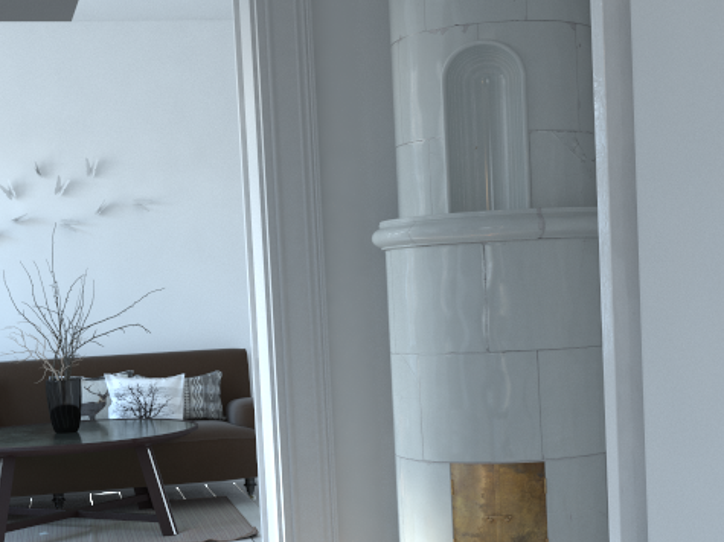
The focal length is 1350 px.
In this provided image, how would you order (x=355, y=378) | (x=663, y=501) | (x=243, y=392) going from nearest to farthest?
(x=663, y=501) → (x=355, y=378) → (x=243, y=392)

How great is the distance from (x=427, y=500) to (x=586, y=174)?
41.6 inches

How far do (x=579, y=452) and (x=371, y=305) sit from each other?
2.91ft

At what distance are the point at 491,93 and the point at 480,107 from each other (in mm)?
49

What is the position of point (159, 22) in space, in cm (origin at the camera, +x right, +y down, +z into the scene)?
(-121, -148, 822)

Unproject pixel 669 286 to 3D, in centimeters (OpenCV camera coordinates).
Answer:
(33, 2, 148)

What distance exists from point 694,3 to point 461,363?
8.22ft

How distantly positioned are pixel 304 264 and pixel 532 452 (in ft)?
3.18

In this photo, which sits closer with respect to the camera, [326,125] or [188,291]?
[326,125]

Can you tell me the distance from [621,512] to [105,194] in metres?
6.81

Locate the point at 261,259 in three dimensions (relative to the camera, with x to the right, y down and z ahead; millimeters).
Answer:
(-321, -35, 4324)

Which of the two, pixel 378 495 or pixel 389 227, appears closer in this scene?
pixel 389 227

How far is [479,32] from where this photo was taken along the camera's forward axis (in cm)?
390

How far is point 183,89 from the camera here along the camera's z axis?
8234mm

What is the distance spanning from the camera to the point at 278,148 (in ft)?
14.0

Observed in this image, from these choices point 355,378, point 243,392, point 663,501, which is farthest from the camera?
point 243,392

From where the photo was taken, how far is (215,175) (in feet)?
27.1

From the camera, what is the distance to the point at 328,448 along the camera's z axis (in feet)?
14.0

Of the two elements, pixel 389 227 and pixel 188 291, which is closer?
pixel 389 227

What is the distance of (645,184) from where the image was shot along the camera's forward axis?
60.4 inches

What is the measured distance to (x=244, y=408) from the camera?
7.48 meters

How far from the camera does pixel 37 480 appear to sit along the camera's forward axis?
7.02m

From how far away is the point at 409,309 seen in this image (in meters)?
3.98
